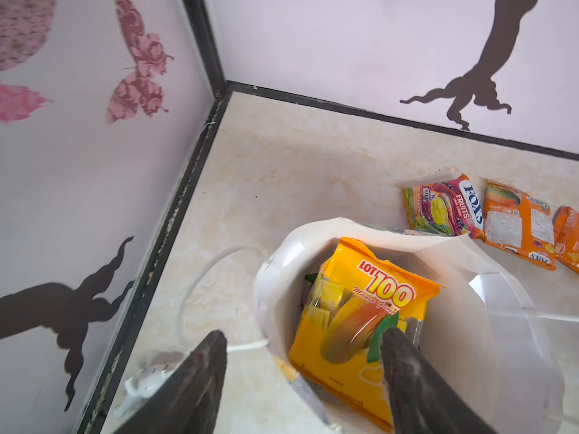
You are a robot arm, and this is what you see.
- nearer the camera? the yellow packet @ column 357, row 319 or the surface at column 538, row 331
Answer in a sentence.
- Measured from the camera, the closer of the yellow packet @ column 357, row 319 and the surface at column 538, row 331 is the surface at column 538, row 331.
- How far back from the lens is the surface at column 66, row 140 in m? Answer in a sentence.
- The camera is separated from the surface at column 66, row 140 by 0.314 meters.
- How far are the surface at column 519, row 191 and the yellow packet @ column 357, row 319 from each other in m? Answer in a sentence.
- The segment joining the surface at column 519, row 191 and the yellow packet @ column 357, row 319 has a length of 0.502 meters.
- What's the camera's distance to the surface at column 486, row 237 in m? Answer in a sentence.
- The surface at column 486, row 237 lies at roughly 0.462 meters from the camera.
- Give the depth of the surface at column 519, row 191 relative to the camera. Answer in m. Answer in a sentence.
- From the viewpoint of this photo, the surface at column 519, row 191 is 0.493 meters away.
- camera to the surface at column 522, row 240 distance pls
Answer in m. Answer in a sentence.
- The depth of the surface at column 522, row 240 is 0.445 meters.
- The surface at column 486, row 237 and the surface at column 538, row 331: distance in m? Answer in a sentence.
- Measured in 3D, the distance from the surface at column 486, row 237 to the surface at column 538, row 331 is 0.339 meters.
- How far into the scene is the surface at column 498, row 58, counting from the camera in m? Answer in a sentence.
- From the lens, the surface at column 498, row 58 is about 0.448 meters away.
